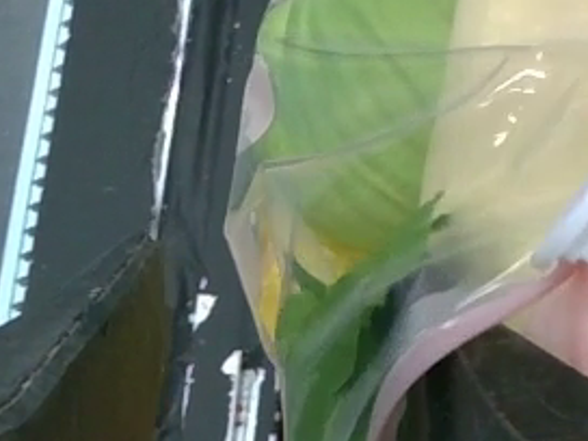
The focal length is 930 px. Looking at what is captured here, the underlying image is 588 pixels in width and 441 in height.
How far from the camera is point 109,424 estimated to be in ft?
0.349

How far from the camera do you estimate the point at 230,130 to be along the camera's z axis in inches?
16.09

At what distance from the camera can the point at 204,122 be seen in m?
0.411

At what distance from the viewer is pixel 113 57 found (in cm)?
41.8

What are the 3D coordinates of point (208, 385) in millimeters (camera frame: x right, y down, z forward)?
(-35, 69, 395)

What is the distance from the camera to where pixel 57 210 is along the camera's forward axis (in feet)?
1.349

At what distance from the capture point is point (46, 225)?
0.411m

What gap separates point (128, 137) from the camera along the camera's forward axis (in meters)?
0.412

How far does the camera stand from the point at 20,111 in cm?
42.0

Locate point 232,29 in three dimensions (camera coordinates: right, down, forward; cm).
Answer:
(-2.8, -8.7, 41.7)

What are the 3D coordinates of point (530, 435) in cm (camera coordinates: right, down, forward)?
(1.9, 1.7, 7.5)

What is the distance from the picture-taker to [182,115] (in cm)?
41.1
